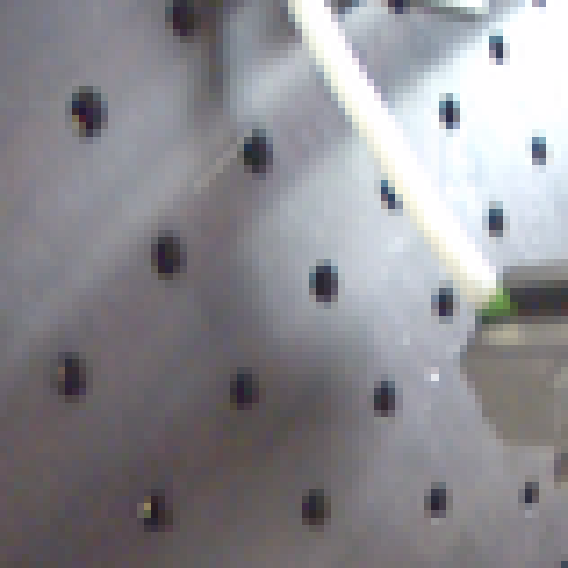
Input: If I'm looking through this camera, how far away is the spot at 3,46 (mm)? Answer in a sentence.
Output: The z-distance from the camera to the spot at 3,46 is 121 millimeters.
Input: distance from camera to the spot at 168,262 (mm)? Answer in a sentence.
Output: The estimated depth of the spot at 168,262 from the camera is 152 millimeters.
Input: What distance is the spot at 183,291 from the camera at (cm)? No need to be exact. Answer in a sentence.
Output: The spot at 183,291 appears at a camera distance of 14 centimeters.
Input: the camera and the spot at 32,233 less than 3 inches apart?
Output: no
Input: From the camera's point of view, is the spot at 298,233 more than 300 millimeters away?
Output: no
